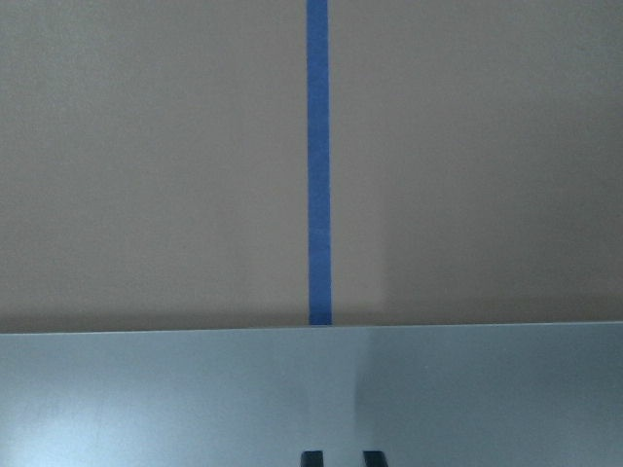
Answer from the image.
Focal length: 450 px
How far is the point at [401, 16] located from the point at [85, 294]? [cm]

About 19.2 centimeters

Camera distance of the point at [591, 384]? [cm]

About 19.0 centimeters

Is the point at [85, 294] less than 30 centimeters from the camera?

Yep

